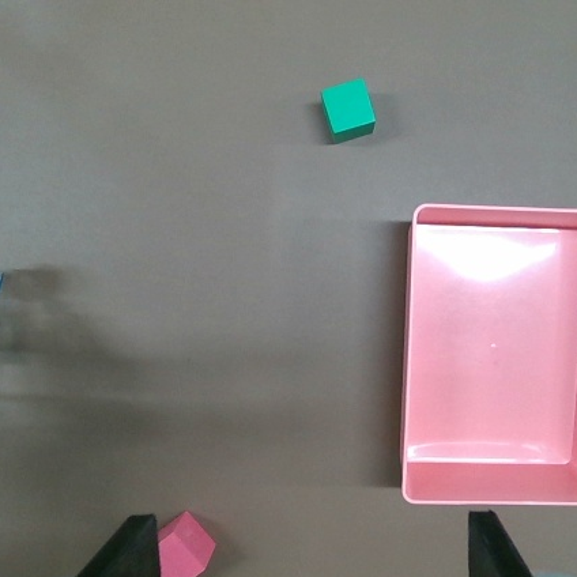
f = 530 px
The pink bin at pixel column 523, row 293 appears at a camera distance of 65.2 centimetres.
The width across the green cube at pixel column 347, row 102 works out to 5.0 centimetres.
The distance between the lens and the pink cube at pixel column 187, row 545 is 61.5 centimetres.
